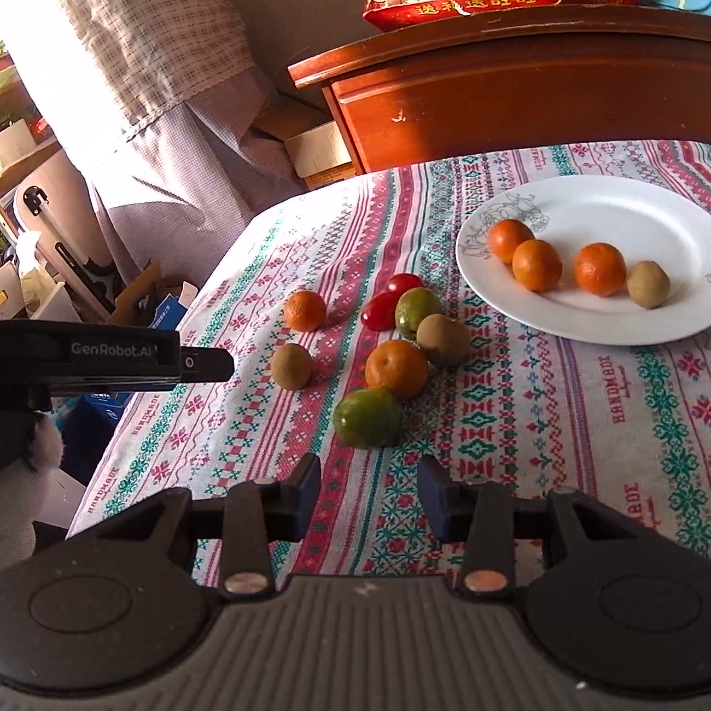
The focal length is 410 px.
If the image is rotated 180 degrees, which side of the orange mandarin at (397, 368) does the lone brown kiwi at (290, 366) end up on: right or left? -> Right.
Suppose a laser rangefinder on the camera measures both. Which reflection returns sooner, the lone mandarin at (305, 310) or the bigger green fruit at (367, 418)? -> The bigger green fruit.
